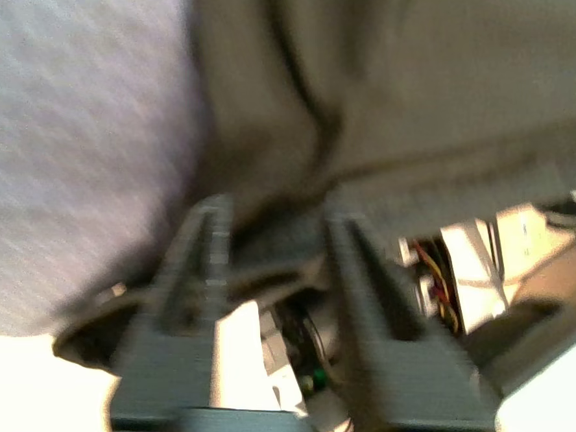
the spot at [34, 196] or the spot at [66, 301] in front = the spot at [34, 196]
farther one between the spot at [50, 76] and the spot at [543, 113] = the spot at [543, 113]
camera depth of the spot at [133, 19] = 4.0 in
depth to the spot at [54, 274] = 5.4 in
